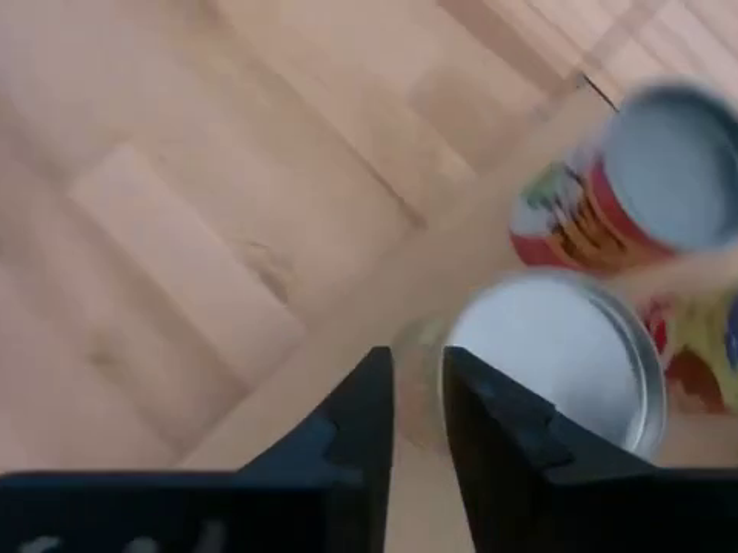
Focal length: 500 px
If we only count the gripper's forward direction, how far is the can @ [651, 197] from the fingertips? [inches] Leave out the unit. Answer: 3.0
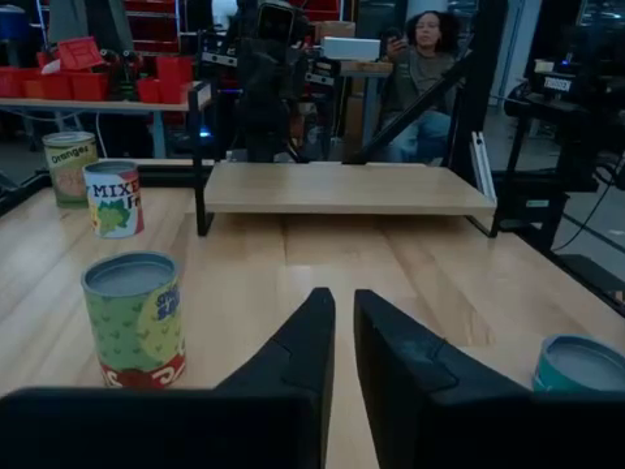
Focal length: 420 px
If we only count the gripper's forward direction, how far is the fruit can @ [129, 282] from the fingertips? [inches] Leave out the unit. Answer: 7.1
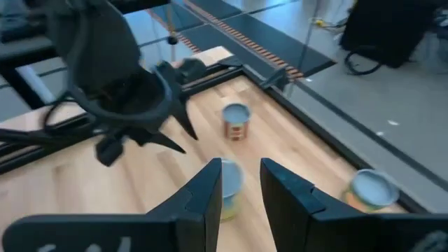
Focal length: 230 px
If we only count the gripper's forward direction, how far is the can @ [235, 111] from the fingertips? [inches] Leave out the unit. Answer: 15.4
